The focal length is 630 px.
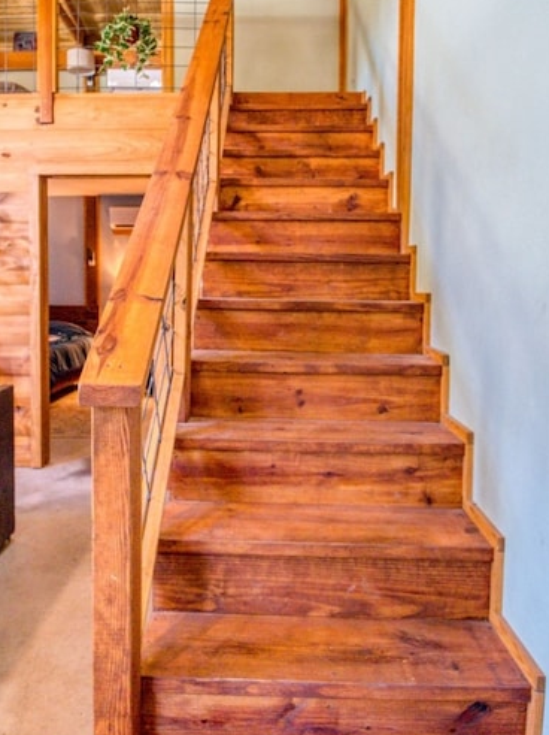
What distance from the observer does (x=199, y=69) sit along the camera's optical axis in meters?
2.01

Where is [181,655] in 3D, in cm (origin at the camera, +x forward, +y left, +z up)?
(150, 21, -64)

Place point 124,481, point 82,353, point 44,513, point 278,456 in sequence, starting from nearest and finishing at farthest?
1. point 124,481
2. point 278,456
3. point 44,513
4. point 82,353

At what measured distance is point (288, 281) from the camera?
2.54 m

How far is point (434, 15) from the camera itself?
213 cm

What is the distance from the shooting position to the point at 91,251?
27.5 feet

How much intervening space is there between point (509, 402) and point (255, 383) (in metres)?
0.83

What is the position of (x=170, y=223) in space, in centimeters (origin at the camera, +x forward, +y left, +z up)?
(147, 25, 35)

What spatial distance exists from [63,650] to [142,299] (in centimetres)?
148

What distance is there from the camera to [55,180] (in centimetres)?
396

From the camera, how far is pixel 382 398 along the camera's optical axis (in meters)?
2.14

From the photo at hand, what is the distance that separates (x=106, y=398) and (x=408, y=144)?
1975 millimetres

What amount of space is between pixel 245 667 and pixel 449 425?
0.96 m

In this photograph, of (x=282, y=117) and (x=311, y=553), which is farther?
(x=282, y=117)

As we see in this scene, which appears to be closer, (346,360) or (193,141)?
(193,141)

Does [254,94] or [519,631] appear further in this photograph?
[254,94]

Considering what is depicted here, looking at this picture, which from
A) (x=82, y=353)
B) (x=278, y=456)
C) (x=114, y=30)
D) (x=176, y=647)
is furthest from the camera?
(x=82, y=353)

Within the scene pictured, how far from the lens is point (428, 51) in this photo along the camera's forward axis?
2.22 m

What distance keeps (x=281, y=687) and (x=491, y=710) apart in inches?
17.6

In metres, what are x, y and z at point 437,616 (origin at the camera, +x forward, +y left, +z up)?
(1.69, -0.41, -0.61)

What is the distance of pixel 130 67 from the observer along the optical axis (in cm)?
442

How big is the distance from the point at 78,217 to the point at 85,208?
169 millimetres

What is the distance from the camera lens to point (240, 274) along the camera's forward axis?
2515 millimetres
